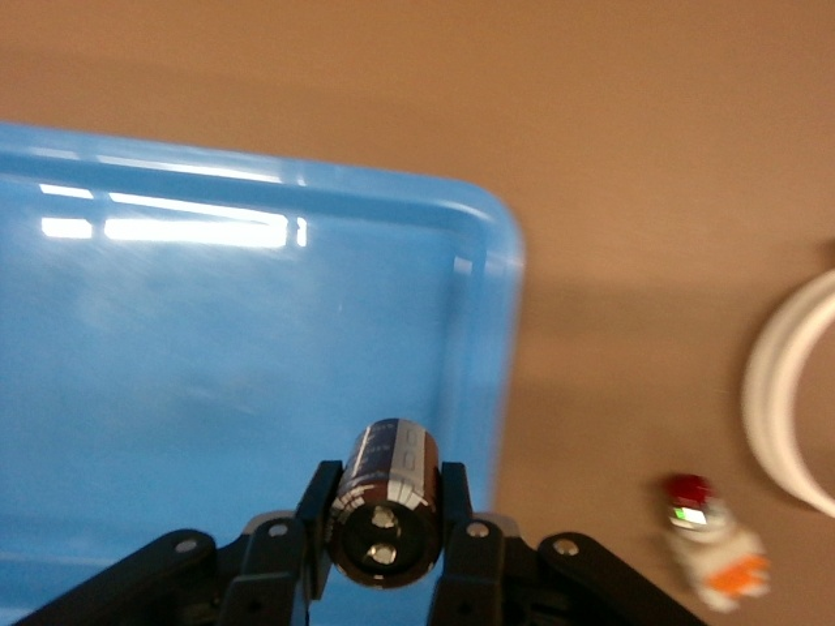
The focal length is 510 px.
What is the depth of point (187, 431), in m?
0.291
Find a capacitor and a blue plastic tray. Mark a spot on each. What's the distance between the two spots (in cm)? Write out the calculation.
Capacitor: at (384, 528), depth ≈ 12.7 cm
Blue plastic tray: at (215, 313), depth ≈ 28.4 cm
Offset across the image ≈ 12.0 cm
Depth offset = 28.4 − 12.7 = 15.7 cm
Total distance = √(offset across the image² + depth offset²) = √(12.0² + 15.7²) = 19.8 cm
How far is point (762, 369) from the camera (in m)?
0.303
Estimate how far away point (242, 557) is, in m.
0.113
